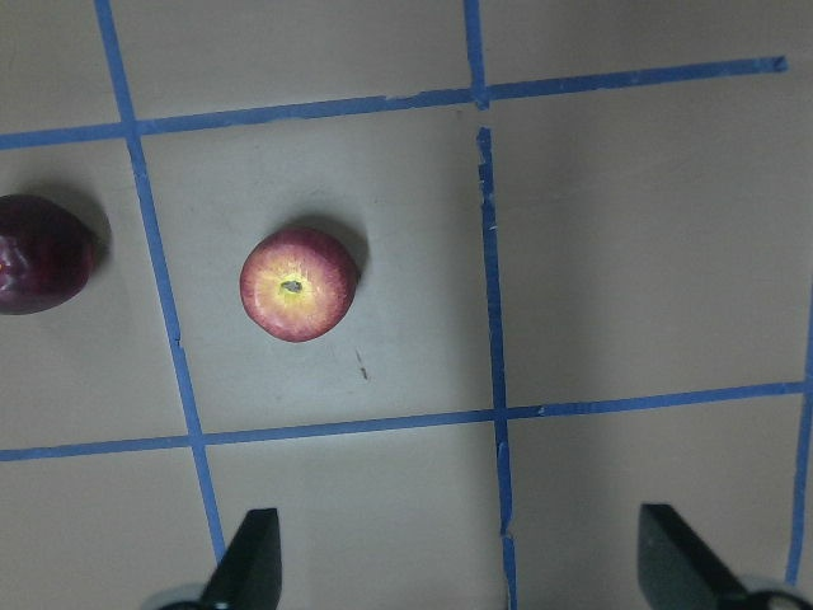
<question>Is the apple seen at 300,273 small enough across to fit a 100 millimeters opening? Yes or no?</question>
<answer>yes</answer>
